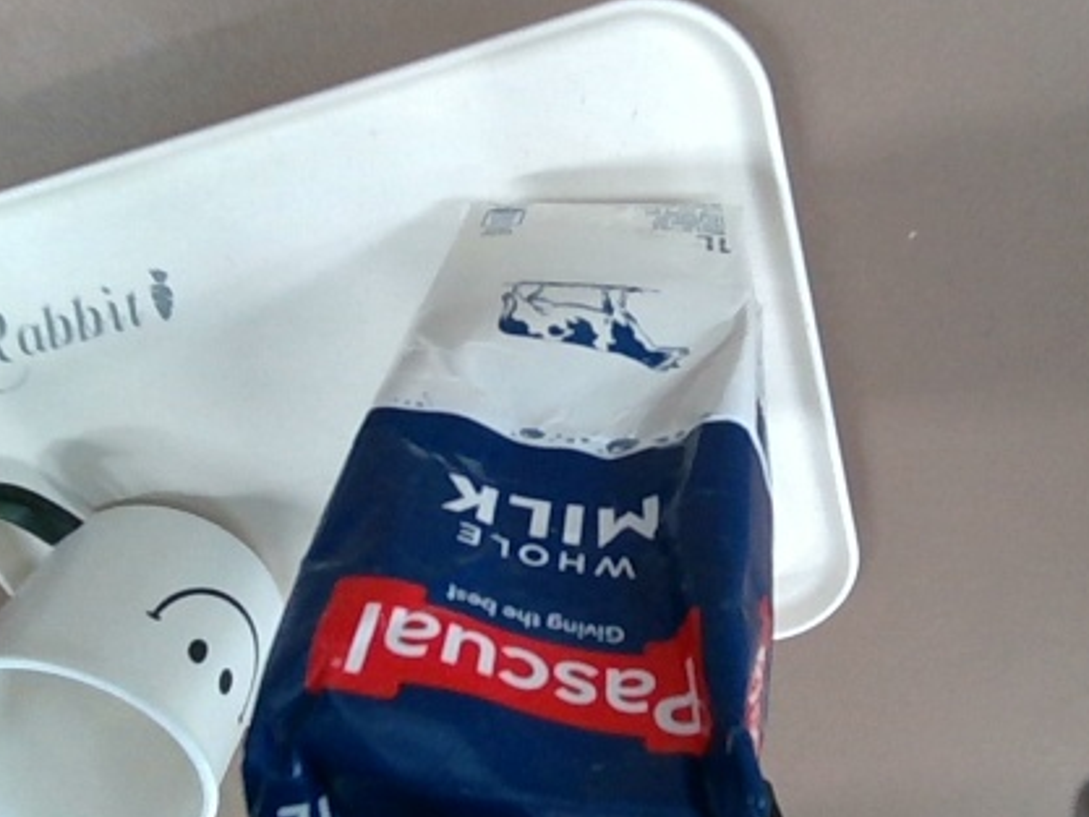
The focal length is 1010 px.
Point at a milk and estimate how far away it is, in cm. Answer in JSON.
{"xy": [534, 632], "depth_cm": 12.9}
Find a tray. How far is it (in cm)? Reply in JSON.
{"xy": [272, 293], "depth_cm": 31.4}
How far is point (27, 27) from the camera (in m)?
0.280
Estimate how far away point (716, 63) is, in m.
0.268
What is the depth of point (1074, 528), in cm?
35.0
